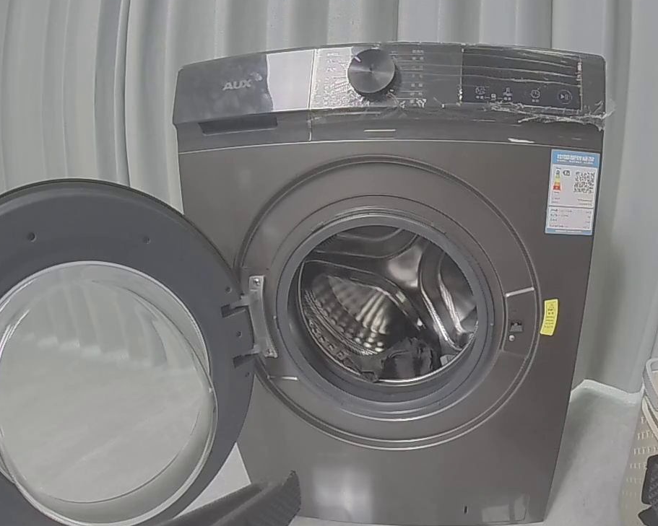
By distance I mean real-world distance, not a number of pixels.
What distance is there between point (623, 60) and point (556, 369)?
0.858 metres

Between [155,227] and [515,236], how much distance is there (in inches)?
17.76

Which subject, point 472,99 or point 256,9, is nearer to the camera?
point 472,99

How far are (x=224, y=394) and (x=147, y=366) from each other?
0.401 feet

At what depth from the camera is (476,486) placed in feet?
1.877

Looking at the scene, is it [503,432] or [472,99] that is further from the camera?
[503,432]

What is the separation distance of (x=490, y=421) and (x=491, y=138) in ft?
1.426

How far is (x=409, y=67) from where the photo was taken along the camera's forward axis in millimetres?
435

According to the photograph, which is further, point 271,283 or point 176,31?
point 176,31

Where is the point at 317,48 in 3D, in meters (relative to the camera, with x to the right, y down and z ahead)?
(-0.030, -0.279, 0.472)

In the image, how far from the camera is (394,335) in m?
0.823

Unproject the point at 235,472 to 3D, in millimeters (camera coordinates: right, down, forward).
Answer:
(-261, 505, 886)

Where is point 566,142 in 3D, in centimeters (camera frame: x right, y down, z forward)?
(28.4, -16.0, 39.2)

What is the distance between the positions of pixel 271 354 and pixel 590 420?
89.0 centimetres

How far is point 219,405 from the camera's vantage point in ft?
1.782

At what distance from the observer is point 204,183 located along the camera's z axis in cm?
56.8

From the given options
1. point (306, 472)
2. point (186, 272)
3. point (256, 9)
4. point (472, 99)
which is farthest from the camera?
point (256, 9)

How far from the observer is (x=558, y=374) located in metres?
0.474

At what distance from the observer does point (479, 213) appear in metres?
0.458

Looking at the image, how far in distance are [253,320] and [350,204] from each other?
24.0cm

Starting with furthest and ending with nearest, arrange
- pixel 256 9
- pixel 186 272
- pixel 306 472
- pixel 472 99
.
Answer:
pixel 256 9
pixel 306 472
pixel 186 272
pixel 472 99

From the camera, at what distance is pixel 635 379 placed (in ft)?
2.795

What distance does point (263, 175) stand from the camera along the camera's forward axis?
53.4cm
